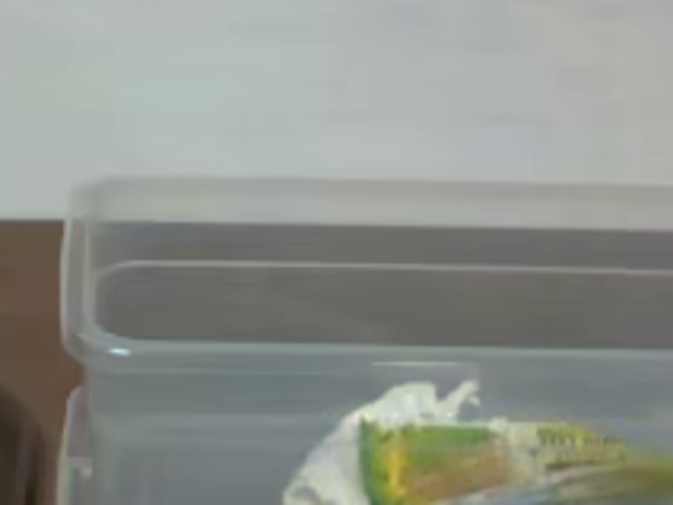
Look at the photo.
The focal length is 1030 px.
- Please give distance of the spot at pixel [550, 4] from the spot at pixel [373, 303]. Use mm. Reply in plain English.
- The direct distance between the spot at pixel [550, 4] and the spot at pixel [373, 303] works out to 261mm.
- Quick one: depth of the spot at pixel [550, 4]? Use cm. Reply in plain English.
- The z-distance from the camera to the spot at pixel [550, 4] is 61.5cm.
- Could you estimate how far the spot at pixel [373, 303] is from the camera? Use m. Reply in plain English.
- The spot at pixel [373, 303] sits 0.428m from the camera.
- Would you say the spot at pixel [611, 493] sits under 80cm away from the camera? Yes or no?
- Yes.
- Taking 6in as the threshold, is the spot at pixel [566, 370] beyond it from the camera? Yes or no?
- Yes.
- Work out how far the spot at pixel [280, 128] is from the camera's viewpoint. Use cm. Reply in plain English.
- In this image, the depth of the spot at pixel [280, 128] is roughly 61.3cm.
